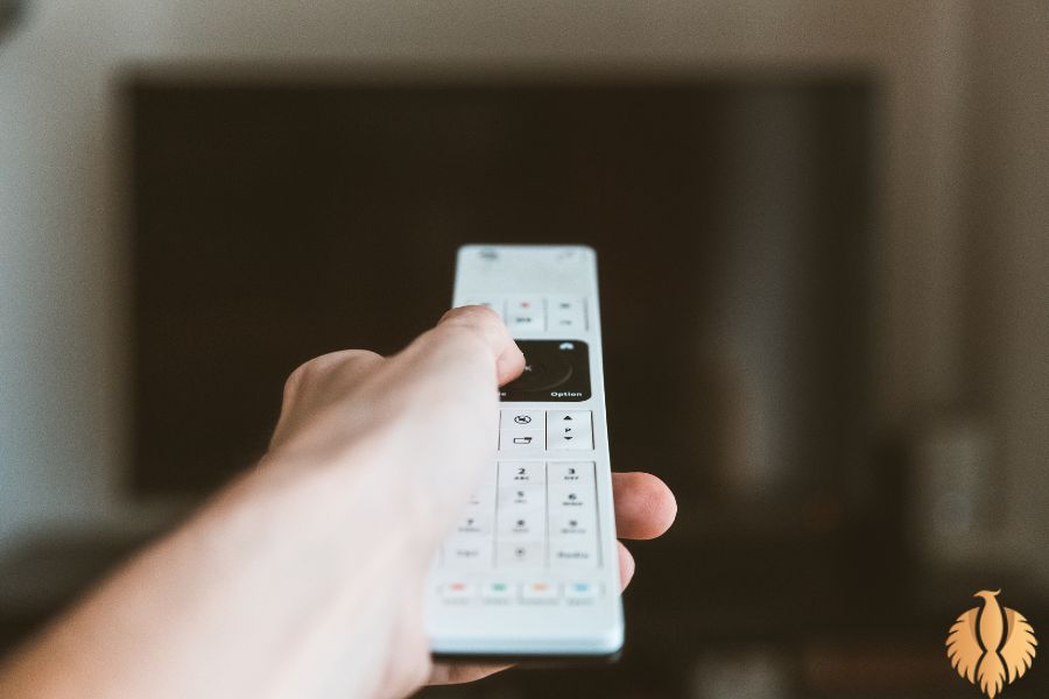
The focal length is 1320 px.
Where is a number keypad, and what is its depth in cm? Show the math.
Pixel: (528, 520)
Edge pixels: (443, 550), (595, 496)
Span in the image = √((595 − 443)² + (550 − 496)²) = 161 px
Real span ≈ 4.3 cm
Distance = focal length × real span ÷ span in the image = 1320 × 4.3 ÷ 161 = 35.3 cm
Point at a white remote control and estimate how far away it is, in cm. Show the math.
Pixel: (537, 475)
Edge pixels: (527, 657), (548, 248)
Span in the image = √((548 − 527)² + (657 − 248)²) = 410 px
Real span ≈ 11.0 cm
Distance = focal length × real span ÷ span in the image = 1320 × 11.0 ÷ 410 = 35.4 cm
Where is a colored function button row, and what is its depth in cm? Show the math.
Pixel: (520, 592)
Edge pixels: (437, 592), (602, 592)
Span in the image = 602 − 437 = 165 px
Real span ≈ 4.1 cm
Distance = focal length × real span ÷ span in the image = 1320 × 4.1 ÷ 165 = 32.8 cm
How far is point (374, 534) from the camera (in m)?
0.307
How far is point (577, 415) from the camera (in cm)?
38.4
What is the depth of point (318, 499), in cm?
29.9
